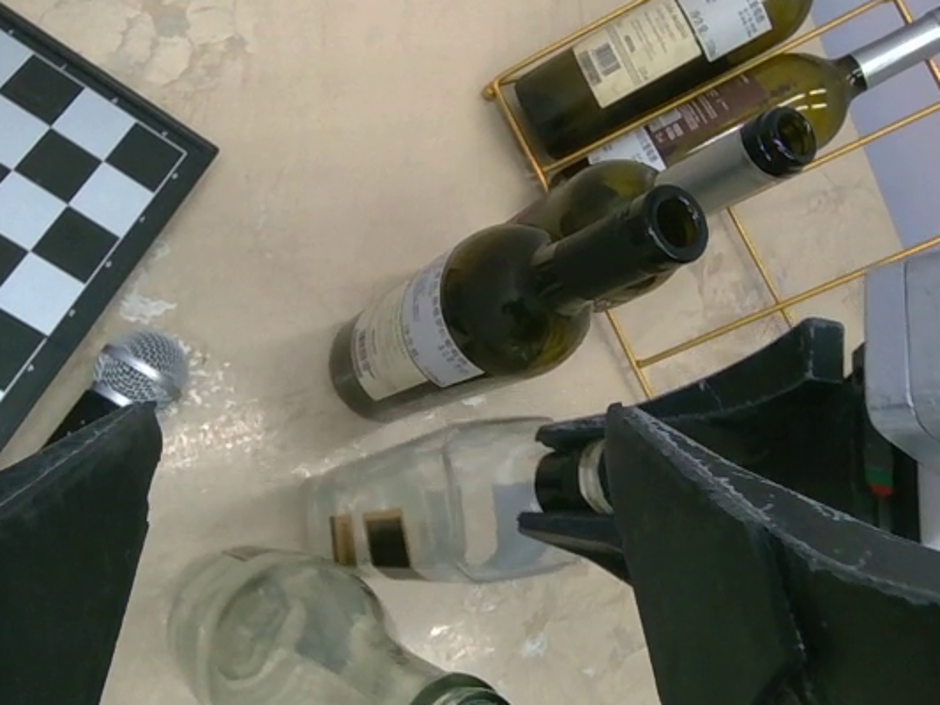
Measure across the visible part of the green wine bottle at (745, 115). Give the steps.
Physical size ≈ 23.2 cm
Opposite edges: (591, 162), (925, 61)
Apparent size = sqrt((925 - 591)^2 + (162 - 61)^2) = 349 px
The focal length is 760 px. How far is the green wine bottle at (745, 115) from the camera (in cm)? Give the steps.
Distance from the camera = focal length * physical size / apparent size = 760 * 23.2 / 349 = 50.5 cm
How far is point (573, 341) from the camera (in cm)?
34.6
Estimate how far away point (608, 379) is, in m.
0.595
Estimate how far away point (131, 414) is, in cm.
12.9
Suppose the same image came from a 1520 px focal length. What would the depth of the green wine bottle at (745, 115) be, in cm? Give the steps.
Distance from the camera = focal length * physical size / apparent size = 1520 * 23.2 / 349 = 101.0 cm
